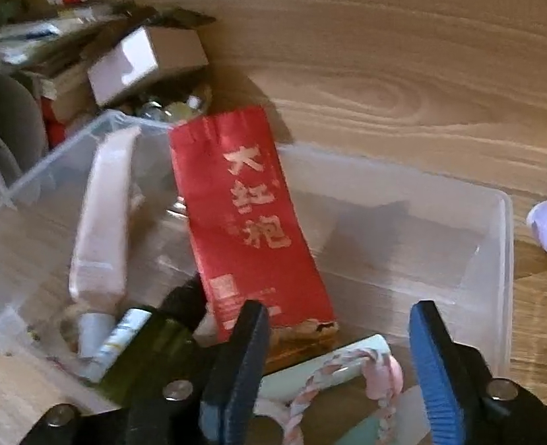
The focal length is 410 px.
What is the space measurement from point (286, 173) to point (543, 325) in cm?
17.9

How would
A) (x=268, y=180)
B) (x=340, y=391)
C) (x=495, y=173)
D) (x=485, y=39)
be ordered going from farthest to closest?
(x=495, y=173) > (x=485, y=39) > (x=268, y=180) > (x=340, y=391)

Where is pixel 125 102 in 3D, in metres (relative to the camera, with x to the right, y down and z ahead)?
(-0.122, -0.095, 0.304)

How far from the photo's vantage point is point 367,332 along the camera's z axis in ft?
0.708

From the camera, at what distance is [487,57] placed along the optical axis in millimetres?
239

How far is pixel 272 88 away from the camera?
1.081ft

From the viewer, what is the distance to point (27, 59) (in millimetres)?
243

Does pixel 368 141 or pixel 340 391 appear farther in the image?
pixel 368 141

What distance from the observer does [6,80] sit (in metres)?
0.260

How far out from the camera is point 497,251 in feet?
0.521

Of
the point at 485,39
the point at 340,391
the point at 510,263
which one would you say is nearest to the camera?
the point at 510,263

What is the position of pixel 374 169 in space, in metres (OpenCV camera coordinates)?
(0.051, -0.027, 0.201)

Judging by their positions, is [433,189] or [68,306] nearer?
[433,189]

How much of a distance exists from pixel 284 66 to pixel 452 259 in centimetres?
20.1

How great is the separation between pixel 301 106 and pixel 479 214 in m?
0.187

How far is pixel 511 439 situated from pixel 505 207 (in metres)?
0.141

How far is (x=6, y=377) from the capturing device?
20.1 cm

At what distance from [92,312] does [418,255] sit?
0.185 m

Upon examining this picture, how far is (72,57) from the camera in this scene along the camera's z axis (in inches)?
11.20

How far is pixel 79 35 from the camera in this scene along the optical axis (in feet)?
0.885

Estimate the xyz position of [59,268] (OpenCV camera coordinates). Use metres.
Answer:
(-0.143, 0.030, 0.242)

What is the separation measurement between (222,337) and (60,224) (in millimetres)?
137

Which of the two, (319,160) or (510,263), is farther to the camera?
(319,160)
